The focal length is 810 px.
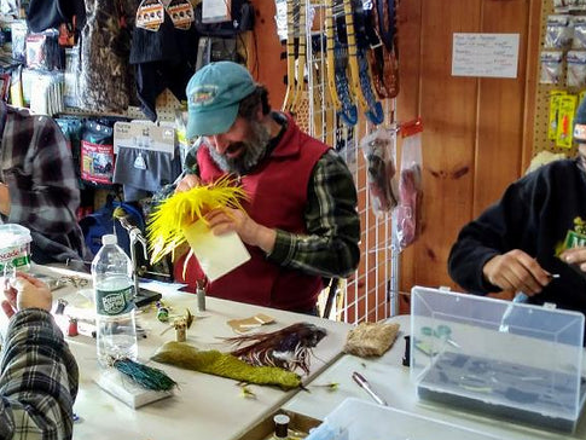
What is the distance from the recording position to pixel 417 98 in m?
3.85

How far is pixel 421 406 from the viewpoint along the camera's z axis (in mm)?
1790

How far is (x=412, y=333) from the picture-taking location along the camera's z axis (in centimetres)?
188

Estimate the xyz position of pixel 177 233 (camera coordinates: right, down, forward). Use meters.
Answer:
(-0.31, 0.04, 2.17)

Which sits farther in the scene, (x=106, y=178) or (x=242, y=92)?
(x=106, y=178)

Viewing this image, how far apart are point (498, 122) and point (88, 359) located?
2.34 meters

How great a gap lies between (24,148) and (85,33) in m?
1.47

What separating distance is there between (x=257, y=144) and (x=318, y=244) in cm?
38

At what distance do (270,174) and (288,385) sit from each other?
2.92 feet

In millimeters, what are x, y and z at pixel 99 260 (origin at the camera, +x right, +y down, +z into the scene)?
(-521, 109, 2146)

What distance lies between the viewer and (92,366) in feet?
6.45

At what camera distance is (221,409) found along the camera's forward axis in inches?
68.8

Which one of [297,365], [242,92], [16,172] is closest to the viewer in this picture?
[297,365]

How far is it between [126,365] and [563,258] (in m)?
1.05

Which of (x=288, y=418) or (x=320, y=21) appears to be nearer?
(x=288, y=418)

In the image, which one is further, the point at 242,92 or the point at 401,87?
the point at 401,87

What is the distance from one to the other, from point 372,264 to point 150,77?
1.50m

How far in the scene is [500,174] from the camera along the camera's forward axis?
373 cm

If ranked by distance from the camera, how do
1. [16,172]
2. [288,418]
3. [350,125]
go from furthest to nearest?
1. [350,125]
2. [16,172]
3. [288,418]

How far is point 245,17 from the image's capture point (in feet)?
13.1

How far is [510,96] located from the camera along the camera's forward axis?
11.9 ft

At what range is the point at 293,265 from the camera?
2.48 metres

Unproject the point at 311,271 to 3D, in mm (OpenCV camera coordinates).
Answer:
(53, 156, 2490)
